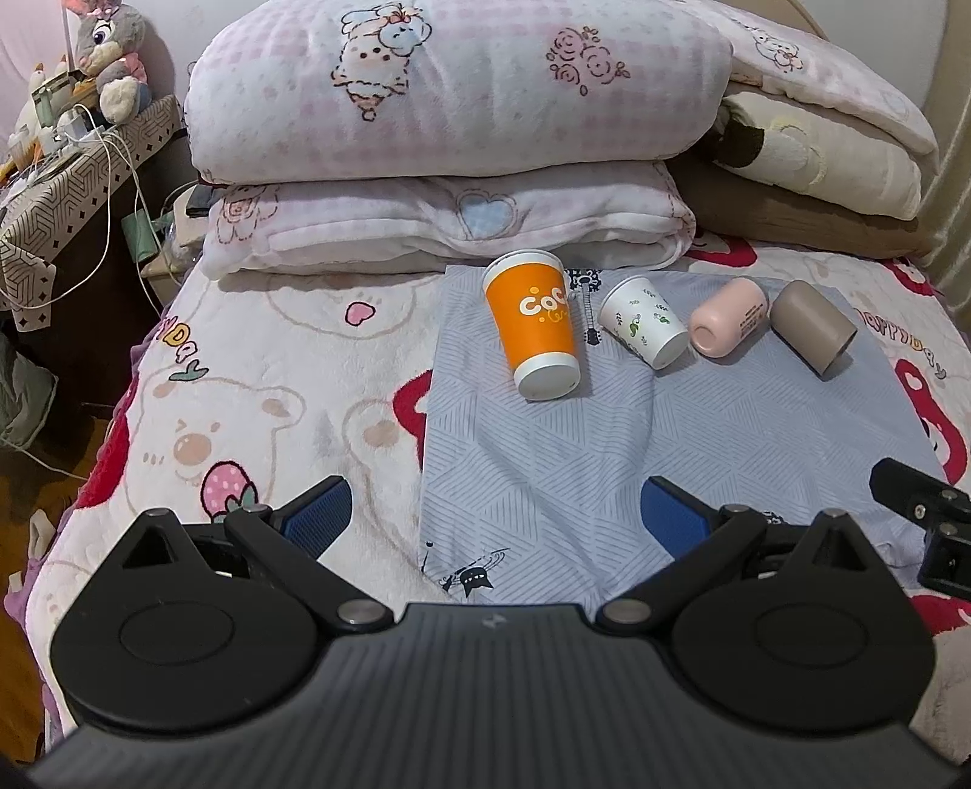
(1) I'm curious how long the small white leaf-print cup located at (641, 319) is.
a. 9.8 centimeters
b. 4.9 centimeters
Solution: a
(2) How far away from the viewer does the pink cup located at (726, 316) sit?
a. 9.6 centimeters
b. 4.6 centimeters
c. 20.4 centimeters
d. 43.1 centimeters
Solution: d
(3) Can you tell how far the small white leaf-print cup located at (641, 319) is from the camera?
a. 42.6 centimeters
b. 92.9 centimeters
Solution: a
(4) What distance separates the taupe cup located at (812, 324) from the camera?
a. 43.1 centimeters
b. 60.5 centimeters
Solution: a
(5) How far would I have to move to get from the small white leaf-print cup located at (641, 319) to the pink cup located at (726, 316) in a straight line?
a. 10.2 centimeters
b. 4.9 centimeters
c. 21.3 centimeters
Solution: a
